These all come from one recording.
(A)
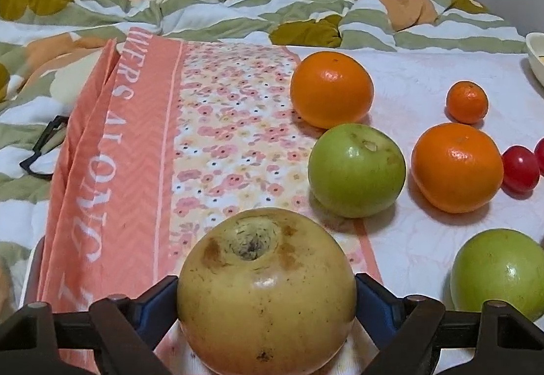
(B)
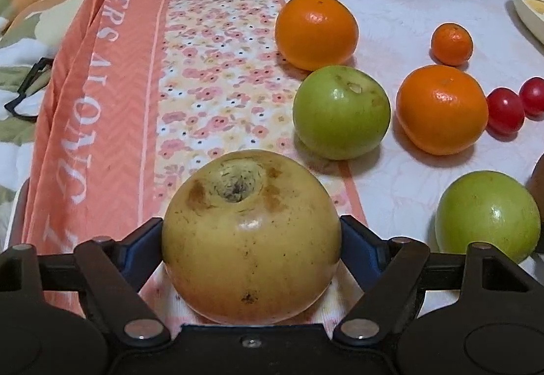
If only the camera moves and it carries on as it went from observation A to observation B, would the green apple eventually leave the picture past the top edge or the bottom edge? the top edge
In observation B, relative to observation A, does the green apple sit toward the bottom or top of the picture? top
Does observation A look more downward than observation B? no
